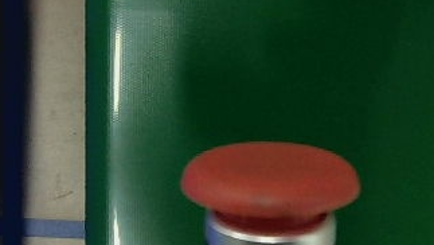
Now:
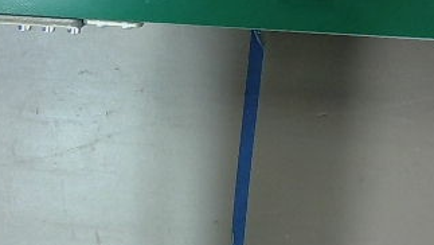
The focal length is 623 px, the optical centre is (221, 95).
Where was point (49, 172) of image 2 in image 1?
out of view
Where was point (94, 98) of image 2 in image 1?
out of view
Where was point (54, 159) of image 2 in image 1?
out of view
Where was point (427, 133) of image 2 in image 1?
out of view
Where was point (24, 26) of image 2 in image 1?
out of view
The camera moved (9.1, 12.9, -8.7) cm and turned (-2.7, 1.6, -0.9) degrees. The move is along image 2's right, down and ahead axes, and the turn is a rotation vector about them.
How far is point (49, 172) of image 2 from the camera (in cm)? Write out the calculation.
In image 1: out of view, so can't triangulate
Depth by eye ≈ 45.3 cm
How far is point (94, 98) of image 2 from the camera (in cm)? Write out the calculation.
In image 1: out of view, so can't triangulate
Depth by eye ≈ 44.1 cm
